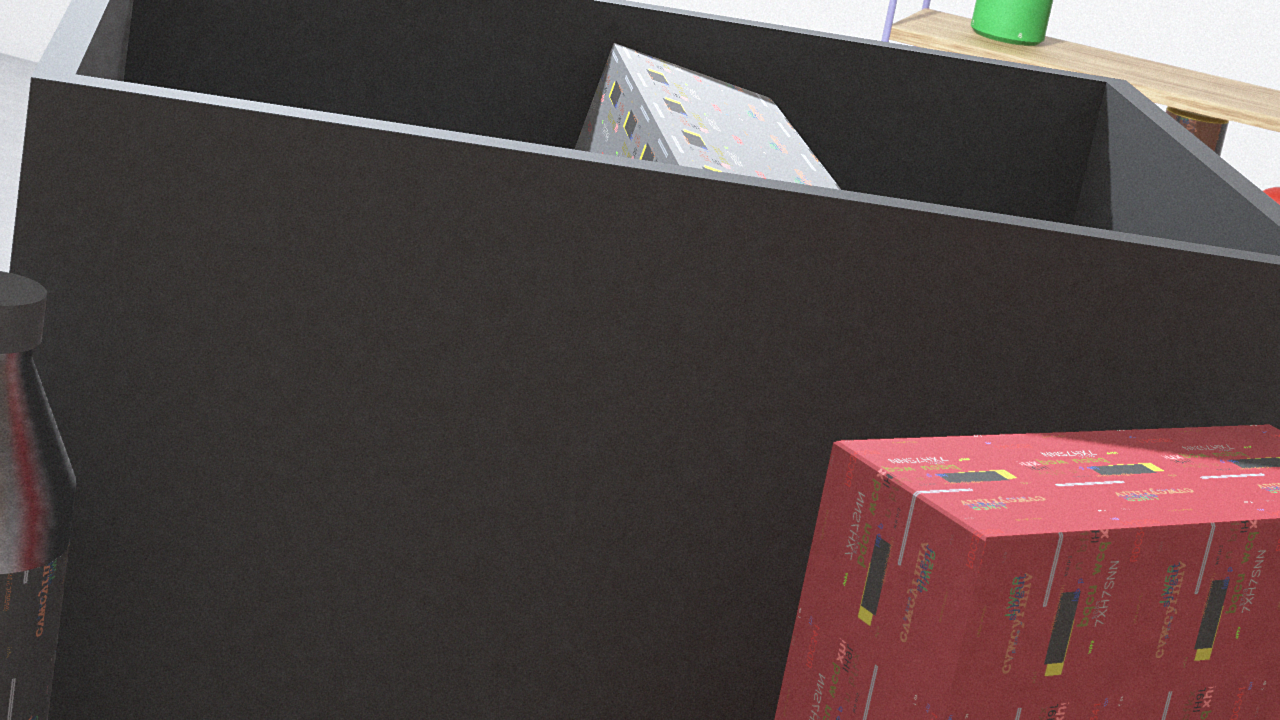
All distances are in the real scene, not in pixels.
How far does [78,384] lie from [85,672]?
0.287 ft

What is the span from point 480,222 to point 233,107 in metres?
0.074

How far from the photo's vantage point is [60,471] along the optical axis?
0.704 meters

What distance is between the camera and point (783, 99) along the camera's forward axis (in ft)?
3.263

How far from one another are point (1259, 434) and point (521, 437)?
207 millimetres

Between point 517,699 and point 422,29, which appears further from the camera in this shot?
point 422,29

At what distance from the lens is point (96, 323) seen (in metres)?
0.738

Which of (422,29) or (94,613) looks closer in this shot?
(94,613)

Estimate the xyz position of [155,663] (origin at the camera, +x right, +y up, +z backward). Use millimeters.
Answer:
(-139, -87, -772)

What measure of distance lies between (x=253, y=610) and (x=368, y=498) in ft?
0.156

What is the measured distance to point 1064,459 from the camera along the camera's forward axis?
2.281ft

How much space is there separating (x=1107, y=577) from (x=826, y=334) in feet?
0.448

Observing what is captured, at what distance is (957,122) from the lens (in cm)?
100.4

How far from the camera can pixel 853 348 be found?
762mm

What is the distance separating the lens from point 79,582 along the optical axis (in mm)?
762

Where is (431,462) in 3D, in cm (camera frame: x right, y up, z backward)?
(-5.9, -2.9, -76.1)

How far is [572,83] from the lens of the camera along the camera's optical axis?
985 mm

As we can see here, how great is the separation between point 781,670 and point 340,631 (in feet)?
0.427

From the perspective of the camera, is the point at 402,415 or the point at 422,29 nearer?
the point at 402,415

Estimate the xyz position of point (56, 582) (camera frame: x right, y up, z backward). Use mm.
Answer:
(-155, -59, -711)

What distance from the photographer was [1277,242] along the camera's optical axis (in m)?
0.816
